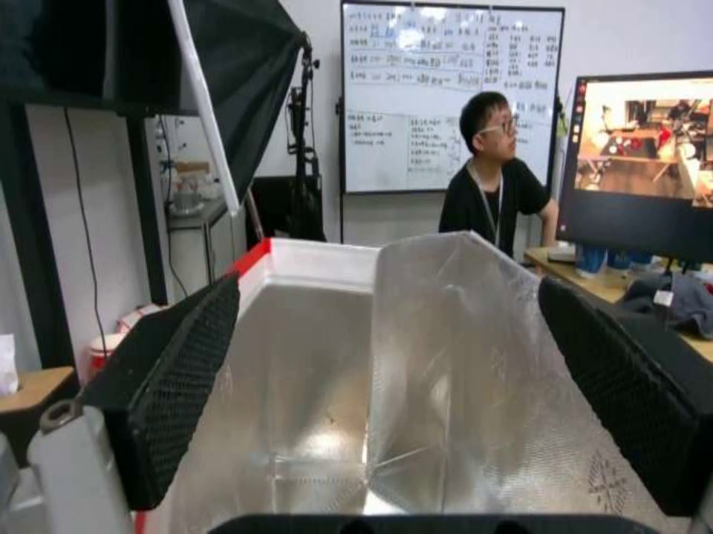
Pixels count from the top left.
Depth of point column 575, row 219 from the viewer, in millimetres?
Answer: Around 1076 mm.
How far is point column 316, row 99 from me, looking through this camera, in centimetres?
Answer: 243.8 cm.
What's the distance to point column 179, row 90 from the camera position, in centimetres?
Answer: Roughly 117.0 cm from the viewpoint.
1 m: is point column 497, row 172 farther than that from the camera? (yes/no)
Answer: Yes
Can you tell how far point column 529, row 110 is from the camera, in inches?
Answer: Depth: 100.5 in.
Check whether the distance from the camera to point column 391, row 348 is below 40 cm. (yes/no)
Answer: Yes
